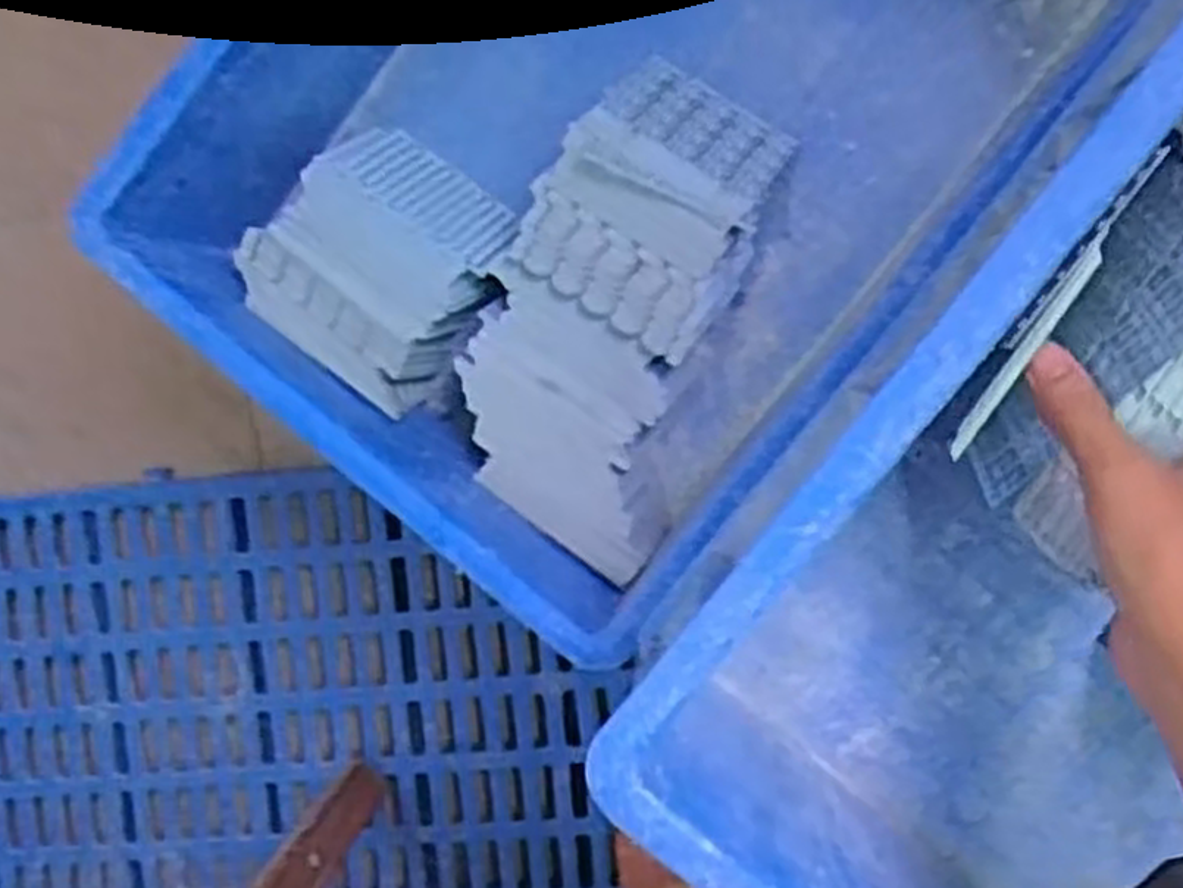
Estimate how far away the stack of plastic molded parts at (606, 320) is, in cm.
68.5
